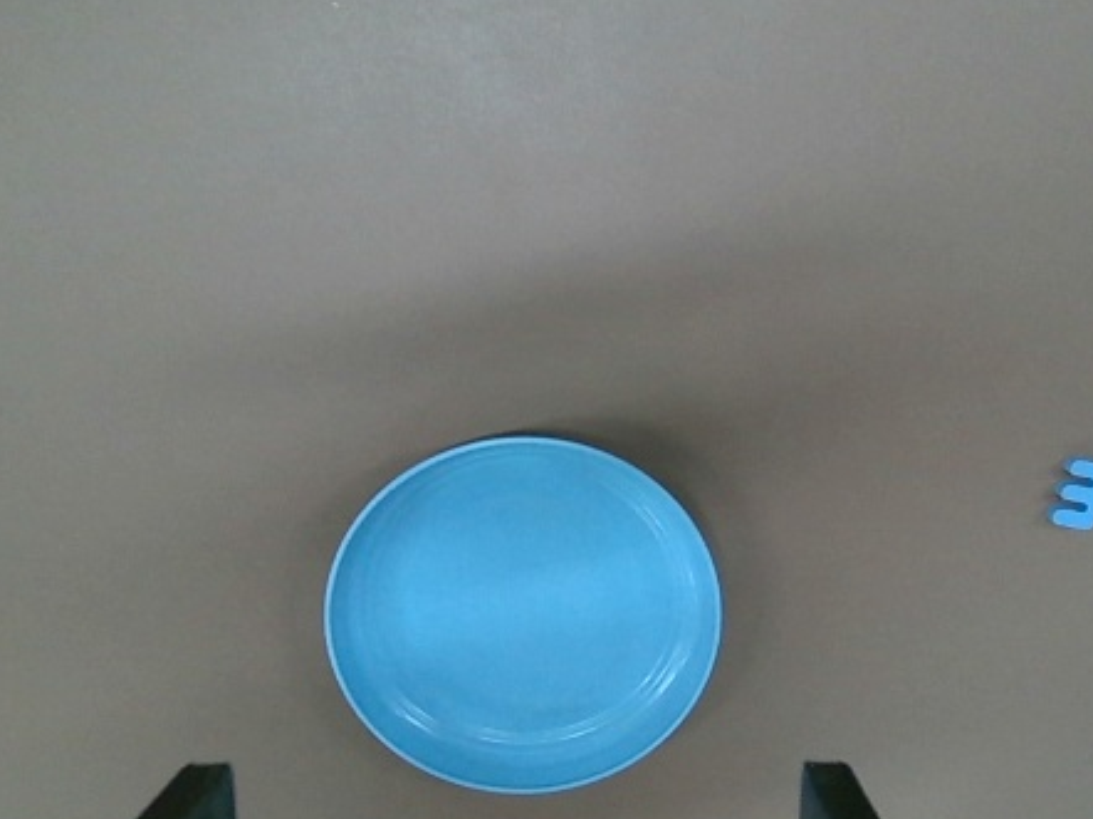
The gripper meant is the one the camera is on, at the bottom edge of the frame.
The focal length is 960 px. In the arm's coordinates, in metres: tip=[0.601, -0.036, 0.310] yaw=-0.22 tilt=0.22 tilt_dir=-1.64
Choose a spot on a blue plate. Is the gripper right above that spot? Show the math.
Blue plate: at (527, 597)
Where the gripper would land: (536, 353)
Offset right in the image ≈ -0.009 m
Offset up in the image ≈ -0.126 m
Image right, in the arm's axes = (cos(yaw), sin(yaw)) = (cos(-0.22), sin(-0.22)) = (0.976, -0.218)
Image up, in the arm's axes = (-sin(yaw), cos(yaw)) = (0.218, 0.976)
Move = offset right * image right + offset up * image up = -0.009 * (0.976, -0.218) + (-0.126) * (0.218, 0.976) = (-0.036, -0.121) m
New position = tip + move = (0.601, -0.036) + (-0.036, -0.121) = (0.565, -0.157) m
Length of the move = sqrt((-0.036)^2 + (-0.121)^2) = 0.126 m
Lined up (within 0.02 m)? 0.126 >= 0.02, so no
